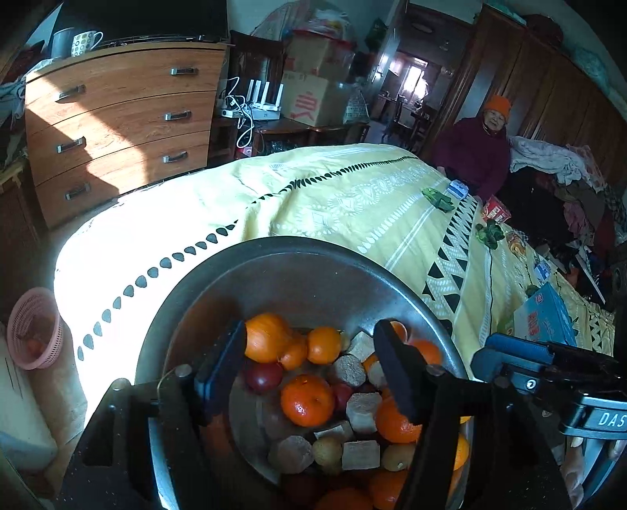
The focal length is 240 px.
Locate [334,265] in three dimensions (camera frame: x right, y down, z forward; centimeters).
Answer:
(2.1, 0.3, 22.8)

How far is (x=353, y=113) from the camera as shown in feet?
5.13

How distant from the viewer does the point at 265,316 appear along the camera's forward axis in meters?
0.18

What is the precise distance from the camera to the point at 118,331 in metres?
0.16

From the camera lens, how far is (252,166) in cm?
44.3

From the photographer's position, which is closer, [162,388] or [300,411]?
[162,388]

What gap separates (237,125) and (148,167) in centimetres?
46.1

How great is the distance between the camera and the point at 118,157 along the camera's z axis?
573 millimetres

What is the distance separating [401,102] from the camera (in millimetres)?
3727

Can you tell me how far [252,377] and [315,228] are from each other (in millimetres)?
257

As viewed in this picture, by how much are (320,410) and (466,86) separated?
2.19 metres

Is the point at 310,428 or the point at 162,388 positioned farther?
the point at 310,428

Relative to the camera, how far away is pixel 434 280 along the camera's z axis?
0.39 metres

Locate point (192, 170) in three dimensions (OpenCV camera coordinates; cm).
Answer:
(-52.4, -39.5, 89.9)

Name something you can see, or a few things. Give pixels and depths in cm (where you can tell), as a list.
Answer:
- metal bowl [298, 275]: 21.2 cm
- pink basket [35, 330]
- mandarin [307, 400]: 15.7 cm
- wooden dresser [117, 126]
- yellow cloth [352, 196]: 48.6 cm
- seated person [477, 149]: 102.5 cm

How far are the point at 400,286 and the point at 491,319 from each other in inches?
11.50

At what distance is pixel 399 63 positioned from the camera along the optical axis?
3608 millimetres

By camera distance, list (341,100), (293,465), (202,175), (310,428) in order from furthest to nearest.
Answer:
(341,100), (202,175), (310,428), (293,465)
